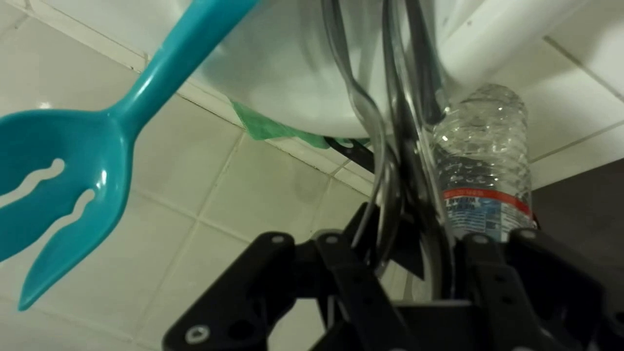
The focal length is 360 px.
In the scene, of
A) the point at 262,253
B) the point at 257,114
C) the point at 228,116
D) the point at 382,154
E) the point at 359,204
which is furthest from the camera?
the point at 359,204

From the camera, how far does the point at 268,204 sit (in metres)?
0.376

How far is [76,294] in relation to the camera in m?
0.281

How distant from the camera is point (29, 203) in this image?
153 millimetres

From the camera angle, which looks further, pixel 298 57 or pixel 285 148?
pixel 285 148

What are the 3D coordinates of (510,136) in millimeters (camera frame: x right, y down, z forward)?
(127, -27, 231)

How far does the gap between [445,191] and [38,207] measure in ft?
0.683

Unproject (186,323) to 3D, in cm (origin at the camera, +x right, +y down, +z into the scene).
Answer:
(-3.1, 3.5, 8.7)

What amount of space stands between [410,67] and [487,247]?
68 mm

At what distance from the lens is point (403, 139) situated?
13.8 centimetres

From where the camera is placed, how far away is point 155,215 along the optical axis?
0.326m

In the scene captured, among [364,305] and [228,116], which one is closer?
[364,305]

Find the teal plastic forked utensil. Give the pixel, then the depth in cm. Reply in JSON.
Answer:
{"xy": [97, 141], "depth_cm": 15.5}

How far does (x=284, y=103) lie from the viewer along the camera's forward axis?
0.535ft

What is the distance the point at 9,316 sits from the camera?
0.260 meters

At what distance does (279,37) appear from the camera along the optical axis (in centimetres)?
14.9

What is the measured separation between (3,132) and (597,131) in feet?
1.142

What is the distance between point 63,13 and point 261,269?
35.7cm

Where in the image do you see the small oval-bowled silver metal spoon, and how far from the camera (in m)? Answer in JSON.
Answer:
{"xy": [391, 201], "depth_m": 0.142}
